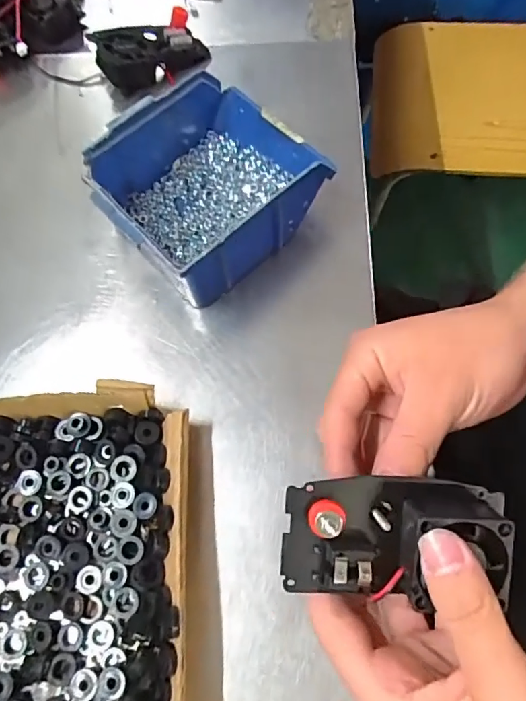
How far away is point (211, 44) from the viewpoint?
18.96 inches

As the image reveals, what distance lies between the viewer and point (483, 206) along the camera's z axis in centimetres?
124.2

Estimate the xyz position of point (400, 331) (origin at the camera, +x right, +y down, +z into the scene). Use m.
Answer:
(0.072, -0.010, 0.259)

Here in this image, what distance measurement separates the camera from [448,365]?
23.5 centimetres

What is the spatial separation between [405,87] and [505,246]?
517 millimetres

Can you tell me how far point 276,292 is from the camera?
1.202ft

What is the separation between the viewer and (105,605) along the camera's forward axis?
281mm

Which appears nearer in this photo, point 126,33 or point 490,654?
point 490,654

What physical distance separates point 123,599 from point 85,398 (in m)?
0.12

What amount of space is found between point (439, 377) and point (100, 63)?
385mm

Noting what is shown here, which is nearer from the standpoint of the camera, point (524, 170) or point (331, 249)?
point (331, 249)

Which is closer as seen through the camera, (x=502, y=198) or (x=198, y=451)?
(x=198, y=451)

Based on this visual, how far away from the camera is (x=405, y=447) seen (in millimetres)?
229

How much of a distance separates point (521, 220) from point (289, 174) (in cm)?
110.8

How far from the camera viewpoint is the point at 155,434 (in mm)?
311

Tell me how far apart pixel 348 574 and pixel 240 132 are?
31.9 cm

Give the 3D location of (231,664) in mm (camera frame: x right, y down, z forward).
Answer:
(-17, 174, 273)

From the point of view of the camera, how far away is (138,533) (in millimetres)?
288

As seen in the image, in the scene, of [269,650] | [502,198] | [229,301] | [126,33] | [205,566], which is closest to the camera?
[269,650]

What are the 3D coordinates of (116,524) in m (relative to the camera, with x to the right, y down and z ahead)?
(-0.086, 0.102, 0.291)

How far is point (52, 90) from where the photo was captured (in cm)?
44.5

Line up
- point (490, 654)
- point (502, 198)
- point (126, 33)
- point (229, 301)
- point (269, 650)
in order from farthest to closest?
point (502, 198) > point (126, 33) > point (229, 301) > point (269, 650) > point (490, 654)
